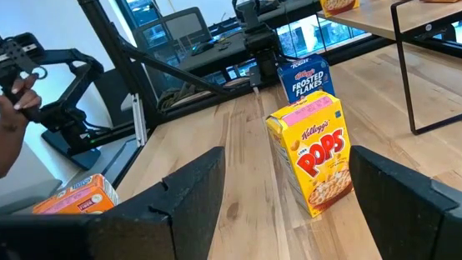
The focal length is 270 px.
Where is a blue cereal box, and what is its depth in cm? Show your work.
Pixel: (303, 75)
Opposite edges: (283, 84), (329, 73)
Span in pixels = sqrt((329 - 283)**2 + (84 - 73)**2) = 47 px
True span ~ 7.4 cm
Depth = focal length * true span / span in pixels = 270 * 7.4 / 47 = 42.5 cm
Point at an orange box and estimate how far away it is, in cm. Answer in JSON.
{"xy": [90, 197], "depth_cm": 27.8}
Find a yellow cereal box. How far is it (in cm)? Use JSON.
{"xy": [307, 129], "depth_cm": 27.2}
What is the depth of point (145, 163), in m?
0.585
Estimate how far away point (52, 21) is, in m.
2.935
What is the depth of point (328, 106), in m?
0.275
